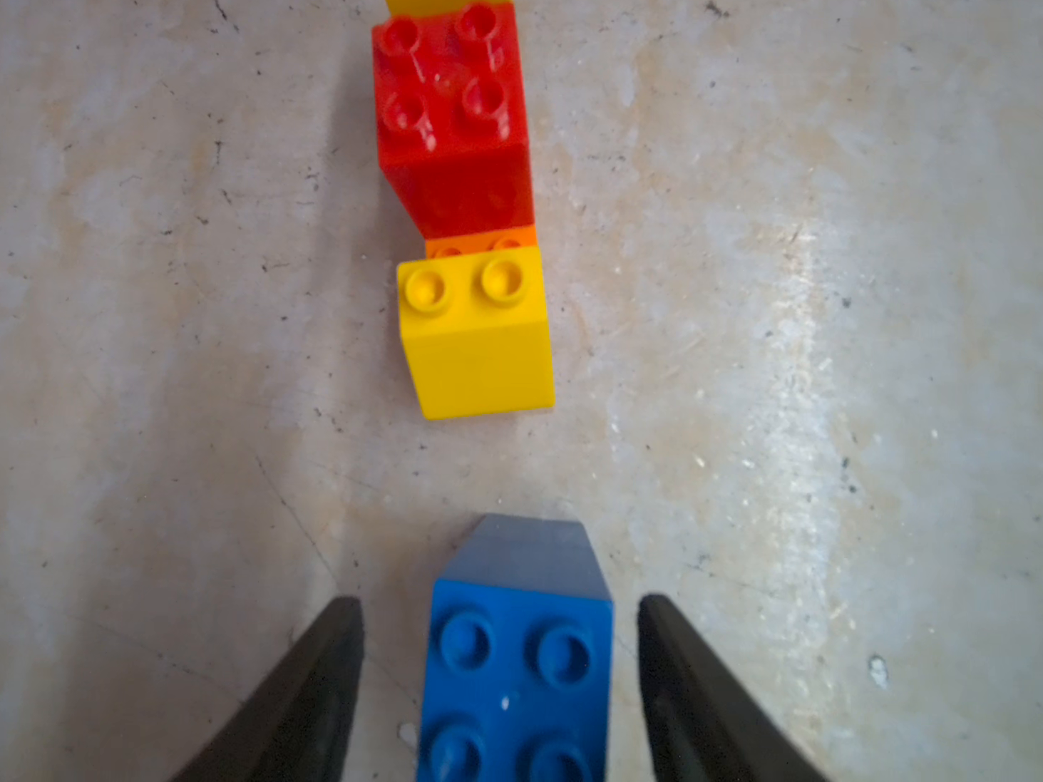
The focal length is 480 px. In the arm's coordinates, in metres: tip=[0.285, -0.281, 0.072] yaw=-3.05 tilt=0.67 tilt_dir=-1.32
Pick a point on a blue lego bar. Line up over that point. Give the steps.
Blue lego bar: at (513, 681)
Going straight down, the gripper lands at: (495, 620)
Offset right in the image ~ 0.006 m
Offset up in the image ~ -0.002 m
Image right, in the arm's axes = (cos(yaw), sin(yaw)) = (cos(-3.05), sin(-3.05)) = (-0.996, -0.091)
Image up, in the arm's axes = (-sin(yaw), cos(yaw)) = (0.091, -0.996)
Move = offset right * image right + offset up * image up = 0.006 * (-0.996, -0.091) + (-0.002) * (0.091, -0.996) = (-0.006, 0.001) m
Goal = tip + move = (0.285, -0.281) + (-0.006, 0.001) = (0.279, -0.280) m
Length of the move = sqrt((-0.006)**2 + 0.001**2) = 0.006 m
Lined up before the move (within 0.02 m)? 0.006 < 0.02, so yes
